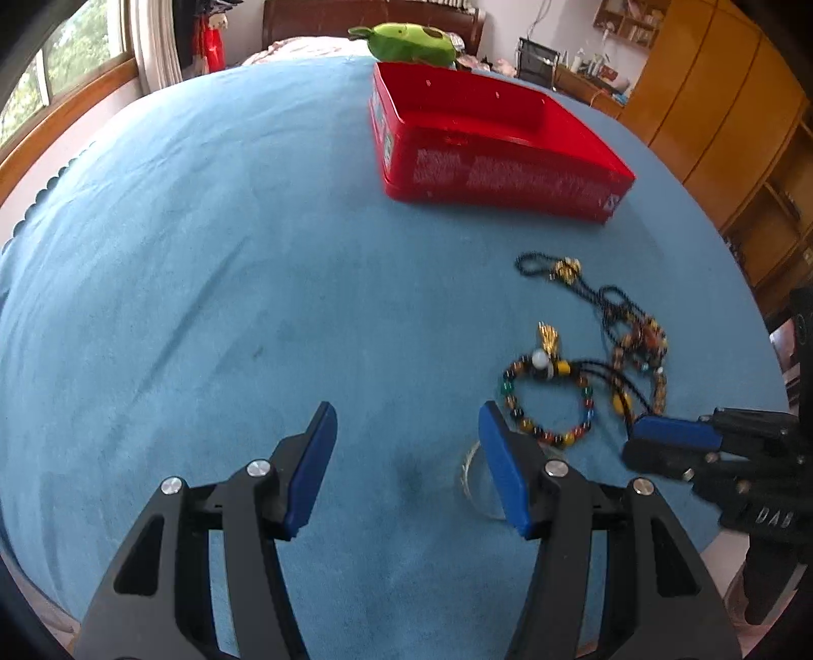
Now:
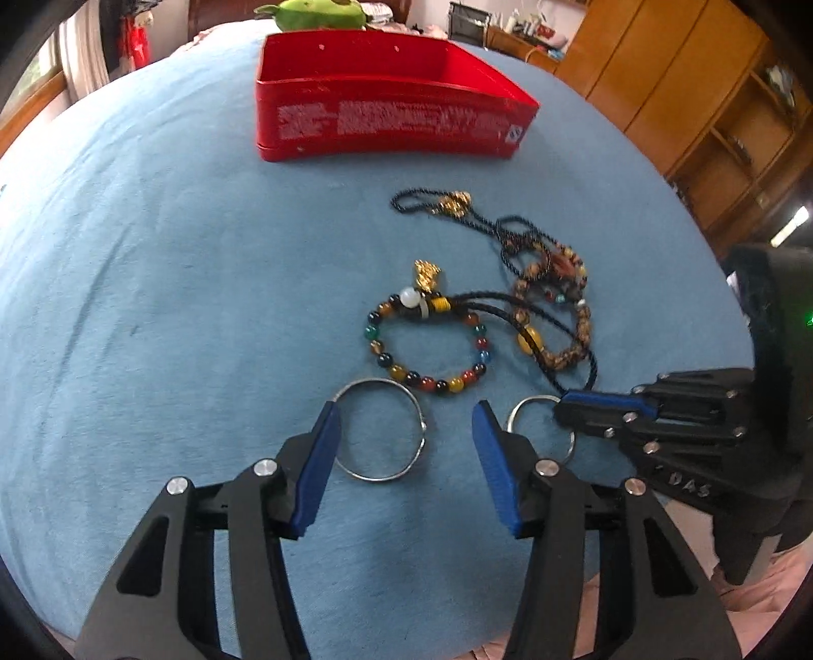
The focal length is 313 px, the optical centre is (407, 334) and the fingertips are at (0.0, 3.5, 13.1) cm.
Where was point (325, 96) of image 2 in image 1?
[463, 149]
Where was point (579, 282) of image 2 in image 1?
[660, 352]
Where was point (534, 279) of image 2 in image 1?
[629, 350]
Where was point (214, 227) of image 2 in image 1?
[348, 260]
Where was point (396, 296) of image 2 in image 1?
[528, 356]
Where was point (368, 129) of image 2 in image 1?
[493, 185]
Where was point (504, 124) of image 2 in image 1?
[605, 193]
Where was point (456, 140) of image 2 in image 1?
[563, 204]
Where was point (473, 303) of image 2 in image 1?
[585, 369]
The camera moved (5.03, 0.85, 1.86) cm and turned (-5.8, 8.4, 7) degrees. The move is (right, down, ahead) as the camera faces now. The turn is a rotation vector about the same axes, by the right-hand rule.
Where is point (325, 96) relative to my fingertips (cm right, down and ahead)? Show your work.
Same point in image 1: (463, 149)
Lens distortion: too large to triangulate
Depth by eye: about 16.4 cm
Right of the camera: about -5.7 cm
Down from the camera: about -16.4 cm
From the fingertips = (right, down, depth) - fingertips = (-5.7, -16.4, 16.4) - (0.0, 3.5, 13.1) = (-5.7, -19.9, 3.3) cm
Between the fingers? no
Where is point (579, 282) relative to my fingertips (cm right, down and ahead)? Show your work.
Same point in image 1: (660, 352)
Lens distortion: too large to triangulate
Depth by eye: about 20.0 cm
Right of the camera: about 12.4 cm
Down from the camera: about -3.8 cm
From the fingertips = (right, down, depth) - fingertips = (12.4, -3.8, 20.0) - (0.0, 3.5, 13.1) = (12.4, -7.3, 6.9) cm
Between the fingers? no
